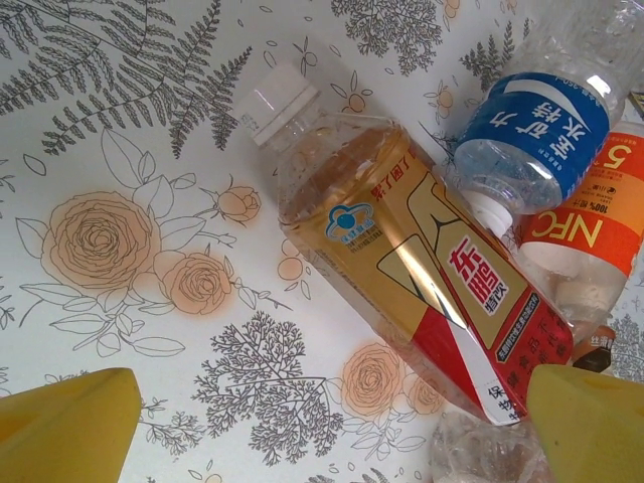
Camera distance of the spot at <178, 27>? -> 16.5 cm from the camera.
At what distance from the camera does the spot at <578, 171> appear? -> Close to 19.0 cm.
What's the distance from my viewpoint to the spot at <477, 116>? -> 20.7 cm or so.
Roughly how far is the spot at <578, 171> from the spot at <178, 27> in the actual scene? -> Approximately 19.6 cm.
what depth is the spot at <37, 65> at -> The camera is 14.4 cm from the spot at <37, 65>.
